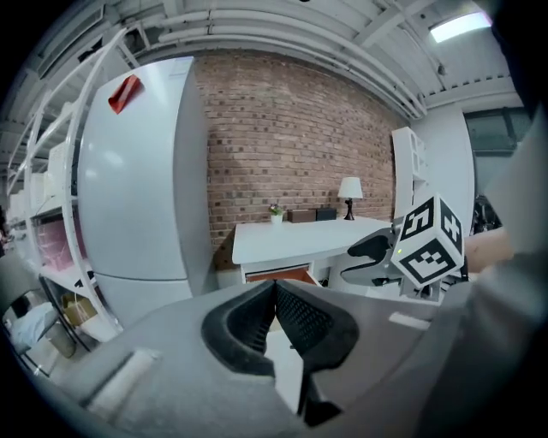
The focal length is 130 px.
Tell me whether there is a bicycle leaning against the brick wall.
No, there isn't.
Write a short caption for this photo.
Gripper's view of a room with a brick wall
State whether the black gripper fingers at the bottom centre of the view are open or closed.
Closed, or nearly so
Need the farther of the desk at pixel [300, 240] and the surface at [335, 292] from the camera. Format: JSON
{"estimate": "desk at pixel [300, 240]"}
